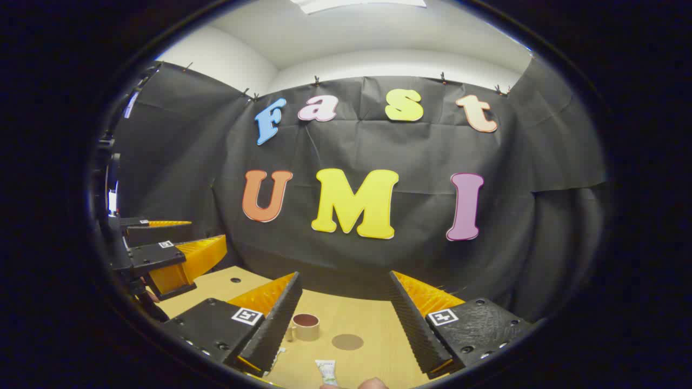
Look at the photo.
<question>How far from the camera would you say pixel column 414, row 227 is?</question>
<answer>622 mm</answer>
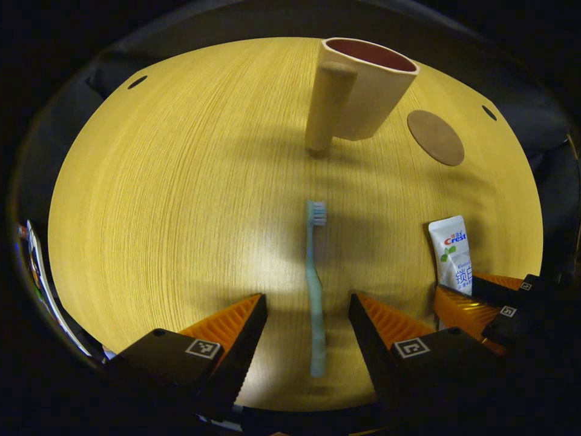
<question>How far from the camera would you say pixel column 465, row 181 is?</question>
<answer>169 mm</answer>
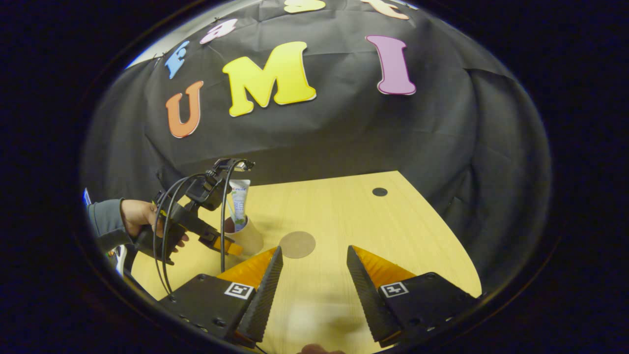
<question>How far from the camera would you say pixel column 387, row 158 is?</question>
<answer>575 mm</answer>
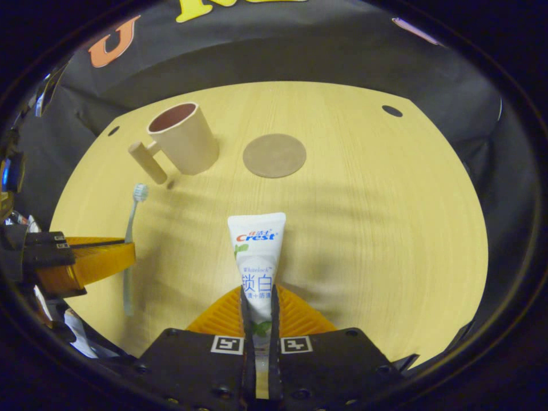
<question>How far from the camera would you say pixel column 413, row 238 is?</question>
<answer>169 mm</answer>
